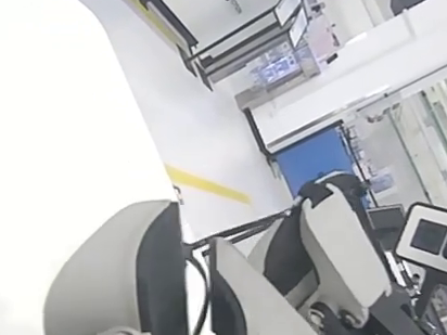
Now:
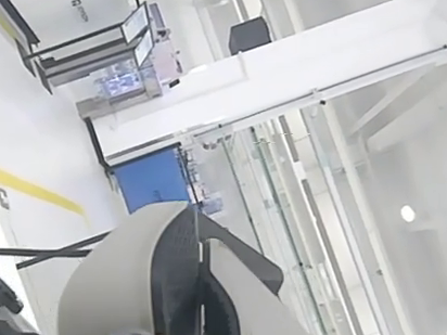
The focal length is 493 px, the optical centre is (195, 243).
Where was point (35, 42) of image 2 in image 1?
[194, 44]
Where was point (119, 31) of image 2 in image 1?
[273, 16]
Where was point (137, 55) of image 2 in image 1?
[291, 37]
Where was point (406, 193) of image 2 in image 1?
out of view
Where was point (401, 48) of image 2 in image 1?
out of view
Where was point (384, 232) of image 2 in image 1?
out of view
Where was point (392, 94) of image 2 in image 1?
out of view
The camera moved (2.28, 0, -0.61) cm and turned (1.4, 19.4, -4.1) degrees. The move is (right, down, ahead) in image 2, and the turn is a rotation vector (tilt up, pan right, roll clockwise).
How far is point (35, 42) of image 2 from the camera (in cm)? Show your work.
Match in image 1: (194, 44)
Lens distortion: small
Corrected for the turn = (194, 44) rotated by (-1.4, -19.4, 4.1) degrees = (36, 42)
Disparity in x = 36 - 35 = 1 px, too small to triangulate
Depth: about 344.7 cm
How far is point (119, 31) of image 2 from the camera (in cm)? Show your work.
Match in image 1: (273, 16)
Lens distortion: small
Corrected for the turn = (273, 16) rotated by (-1.4, -19.4, 4.1) degrees = (120, 31)
Disparity in x = 120 - 119 = 1 px, too small to triangulate
Depth: about 334.5 cm
